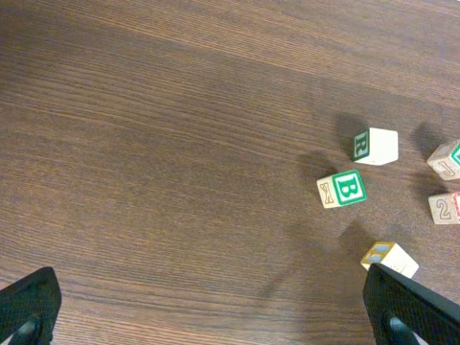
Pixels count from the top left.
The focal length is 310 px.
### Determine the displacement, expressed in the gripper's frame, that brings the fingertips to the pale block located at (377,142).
right 6.4 in / down 1.4 in / forward 8.6 in

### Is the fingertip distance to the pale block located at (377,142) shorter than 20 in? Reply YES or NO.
YES

